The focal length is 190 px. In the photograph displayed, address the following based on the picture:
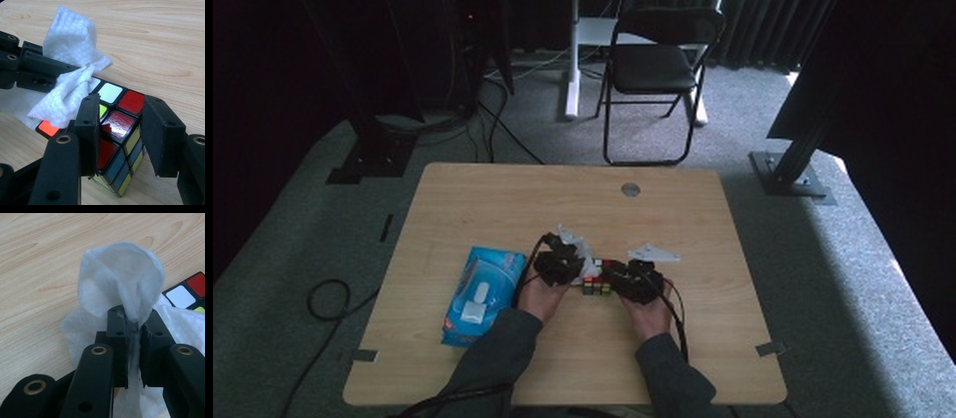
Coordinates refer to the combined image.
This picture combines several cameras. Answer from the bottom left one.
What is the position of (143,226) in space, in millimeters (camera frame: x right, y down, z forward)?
(50, -108, 221)

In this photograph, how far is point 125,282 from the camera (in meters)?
0.09

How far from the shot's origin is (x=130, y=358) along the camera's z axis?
0.09 m

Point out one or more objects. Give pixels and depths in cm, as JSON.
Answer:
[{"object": "cube", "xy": [199, 290], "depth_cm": 11.3}, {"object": "white wipe", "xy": [120, 277], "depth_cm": 8.6}]

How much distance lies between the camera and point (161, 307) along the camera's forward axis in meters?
0.09

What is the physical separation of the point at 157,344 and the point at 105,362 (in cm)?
2.3

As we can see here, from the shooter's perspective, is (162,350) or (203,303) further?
(203,303)

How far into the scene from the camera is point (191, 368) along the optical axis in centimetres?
5.7

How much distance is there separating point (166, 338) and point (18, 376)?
122 millimetres

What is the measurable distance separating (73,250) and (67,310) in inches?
2.91

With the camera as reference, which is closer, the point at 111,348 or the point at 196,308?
the point at 111,348

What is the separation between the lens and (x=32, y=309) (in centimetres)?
17.1

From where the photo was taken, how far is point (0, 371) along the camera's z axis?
0.15m

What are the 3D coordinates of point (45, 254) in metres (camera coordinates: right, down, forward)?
(-0.060, -0.065, 0.200)

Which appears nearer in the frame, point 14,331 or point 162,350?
point 162,350

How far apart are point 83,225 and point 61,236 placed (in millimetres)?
31

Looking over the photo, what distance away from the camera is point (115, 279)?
0.09 meters

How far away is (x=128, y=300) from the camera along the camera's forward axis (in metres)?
0.09
